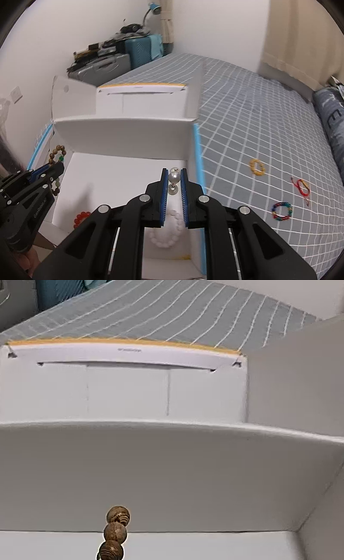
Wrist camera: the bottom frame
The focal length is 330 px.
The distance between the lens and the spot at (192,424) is 8.7 inches.
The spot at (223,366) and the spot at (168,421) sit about 11.0 inches from each other.
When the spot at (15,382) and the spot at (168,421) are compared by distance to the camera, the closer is the spot at (168,421).
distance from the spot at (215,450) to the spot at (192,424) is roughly 1.2 inches
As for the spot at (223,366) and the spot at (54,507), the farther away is the spot at (223,366).
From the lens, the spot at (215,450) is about 9.3 inches away.
